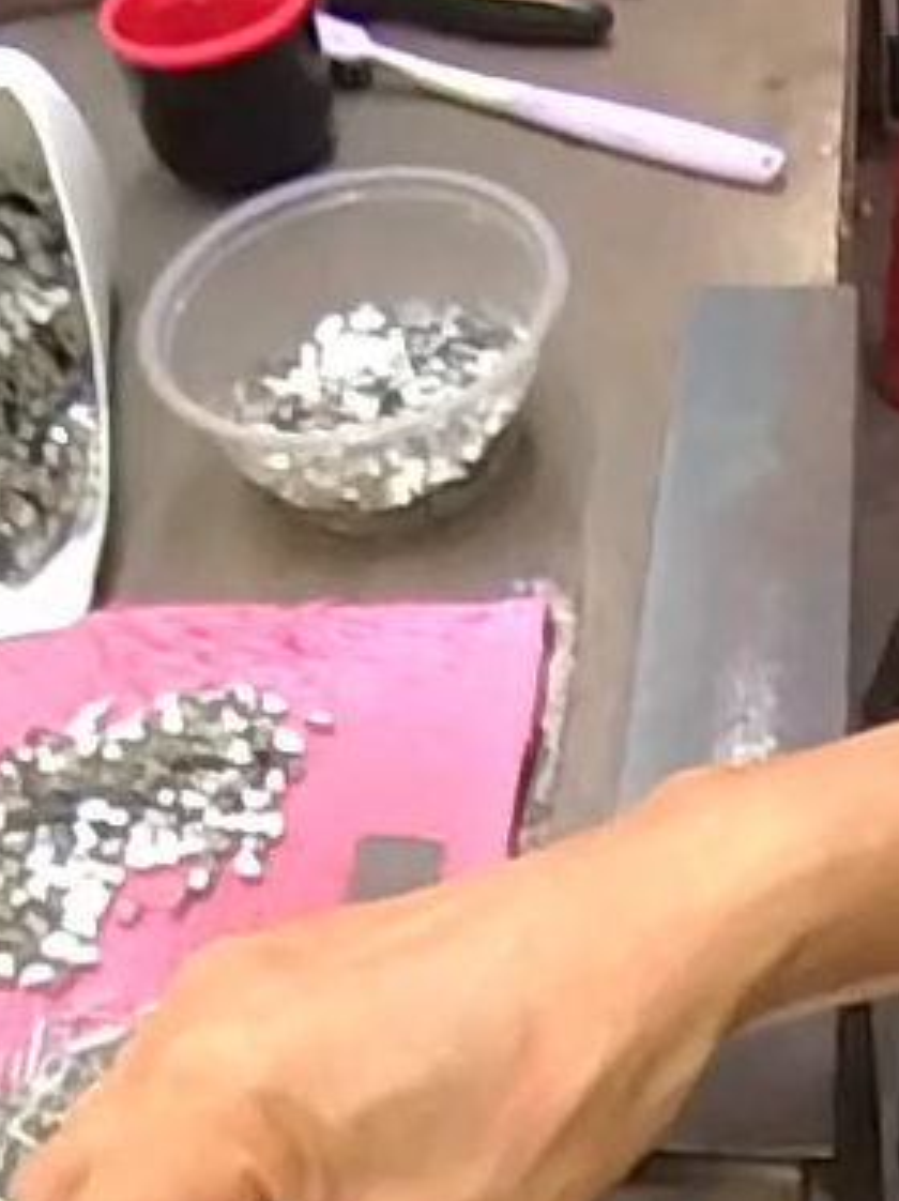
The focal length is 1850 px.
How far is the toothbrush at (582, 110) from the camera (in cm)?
60.9
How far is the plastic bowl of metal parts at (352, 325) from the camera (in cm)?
49.1
